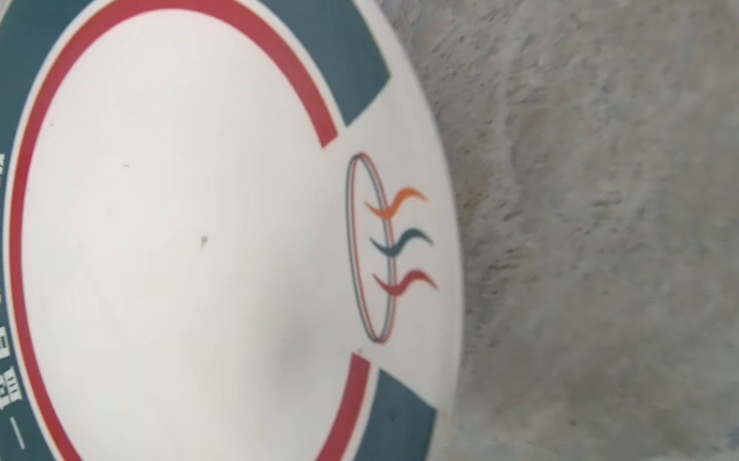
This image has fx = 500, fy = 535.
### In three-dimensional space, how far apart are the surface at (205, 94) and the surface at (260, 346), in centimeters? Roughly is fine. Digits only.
6

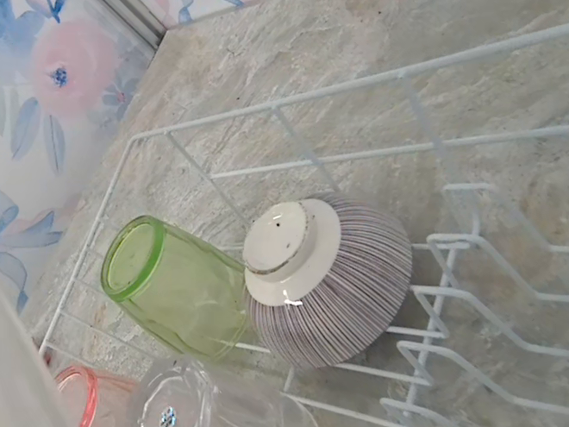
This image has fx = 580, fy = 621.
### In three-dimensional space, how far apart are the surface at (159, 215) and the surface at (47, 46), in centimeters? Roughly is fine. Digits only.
35

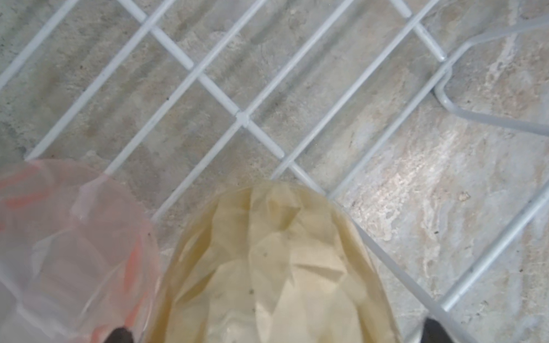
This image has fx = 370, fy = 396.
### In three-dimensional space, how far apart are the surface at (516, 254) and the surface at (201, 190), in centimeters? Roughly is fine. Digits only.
18

